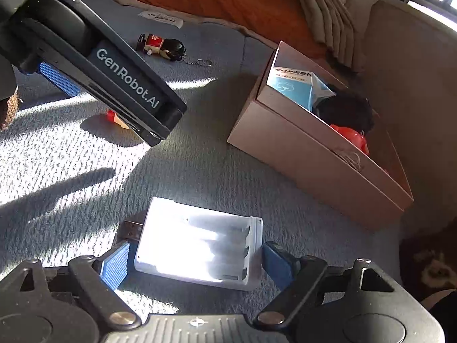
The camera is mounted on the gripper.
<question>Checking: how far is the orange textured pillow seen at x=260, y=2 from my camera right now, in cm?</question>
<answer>Roughly 51.3 centimetres.</answer>
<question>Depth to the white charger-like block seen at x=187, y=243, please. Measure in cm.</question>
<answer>I'd estimate 13.1 centimetres.</answer>
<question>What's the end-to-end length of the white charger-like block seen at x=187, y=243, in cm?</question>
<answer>I make the white charger-like block seen at x=187, y=243 about 6.5 centimetres.</answer>
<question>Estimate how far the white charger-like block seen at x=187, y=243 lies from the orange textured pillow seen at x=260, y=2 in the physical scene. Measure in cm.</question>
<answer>65.0 centimetres or so.</answer>
